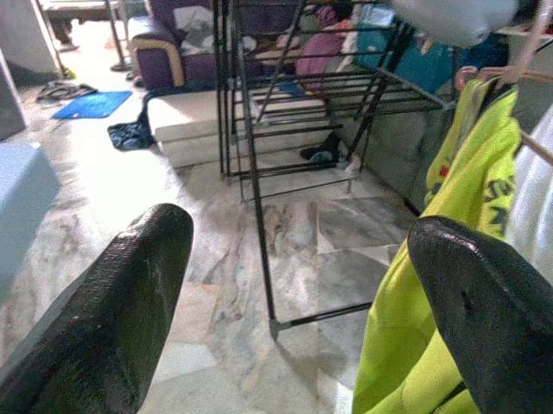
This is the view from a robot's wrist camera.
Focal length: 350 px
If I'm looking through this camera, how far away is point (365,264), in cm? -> 112.0
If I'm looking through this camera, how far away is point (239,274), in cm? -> 107.8
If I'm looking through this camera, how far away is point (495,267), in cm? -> 6.9
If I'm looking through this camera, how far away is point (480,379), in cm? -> 7.1
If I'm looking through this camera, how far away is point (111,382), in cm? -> 6.0
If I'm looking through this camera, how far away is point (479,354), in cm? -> 7.3
